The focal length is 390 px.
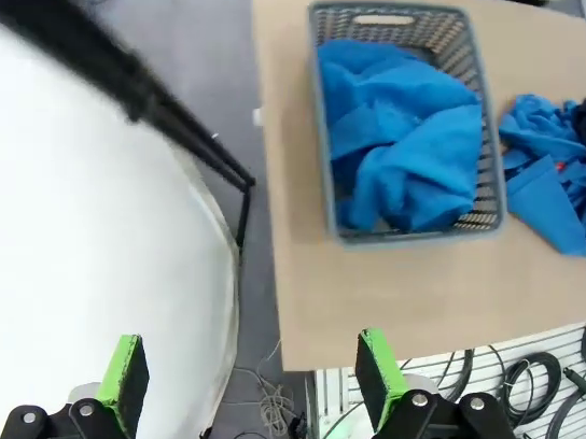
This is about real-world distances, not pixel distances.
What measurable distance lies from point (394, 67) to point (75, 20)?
40.0 cm

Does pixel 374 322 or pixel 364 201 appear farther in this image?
pixel 374 322

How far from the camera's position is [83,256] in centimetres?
52.6

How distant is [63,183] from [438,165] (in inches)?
21.28

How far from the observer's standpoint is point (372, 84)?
45.6cm

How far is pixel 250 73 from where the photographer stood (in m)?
1.41

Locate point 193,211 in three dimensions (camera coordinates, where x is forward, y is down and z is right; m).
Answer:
(1.201, -0.026, -0.312)

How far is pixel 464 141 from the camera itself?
1.436ft

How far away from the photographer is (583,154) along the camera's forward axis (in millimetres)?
464

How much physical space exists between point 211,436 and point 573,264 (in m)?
1.42

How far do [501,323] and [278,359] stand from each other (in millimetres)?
1009

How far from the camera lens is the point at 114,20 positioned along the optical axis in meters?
1.39

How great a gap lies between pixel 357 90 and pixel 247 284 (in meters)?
1.06

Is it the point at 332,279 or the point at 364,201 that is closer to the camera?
the point at 364,201

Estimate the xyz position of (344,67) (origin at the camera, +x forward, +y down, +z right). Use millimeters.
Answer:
(504, -208, 71)

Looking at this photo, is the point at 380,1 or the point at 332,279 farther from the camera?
the point at 332,279

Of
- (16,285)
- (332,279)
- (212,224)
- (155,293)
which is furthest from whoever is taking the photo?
(212,224)

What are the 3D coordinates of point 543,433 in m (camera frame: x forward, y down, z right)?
(0.716, 0.516, 0.626)

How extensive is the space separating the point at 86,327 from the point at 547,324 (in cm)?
74.7

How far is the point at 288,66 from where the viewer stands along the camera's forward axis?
546 mm

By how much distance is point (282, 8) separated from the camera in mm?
546

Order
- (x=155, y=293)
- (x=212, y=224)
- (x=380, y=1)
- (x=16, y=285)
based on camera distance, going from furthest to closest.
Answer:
(x=212, y=224), (x=155, y=293), (x=380, y=1), (x=16, y=285)

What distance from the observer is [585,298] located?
0.57 m
